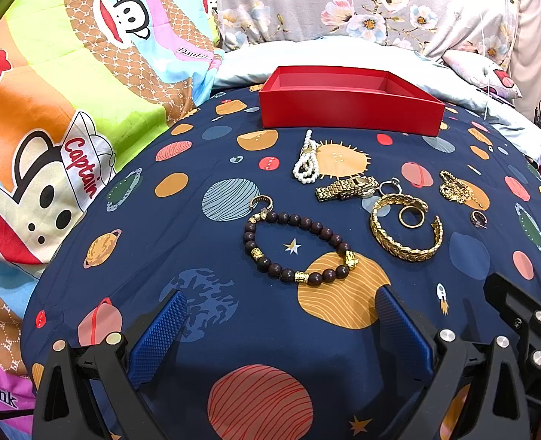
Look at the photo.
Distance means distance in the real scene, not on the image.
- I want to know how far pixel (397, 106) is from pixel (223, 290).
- 10.6 in
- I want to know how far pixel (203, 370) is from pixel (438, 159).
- 11.4 in
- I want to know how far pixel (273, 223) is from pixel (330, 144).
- 4.9 in
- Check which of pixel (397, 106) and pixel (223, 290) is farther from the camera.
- pixel (397, 106)
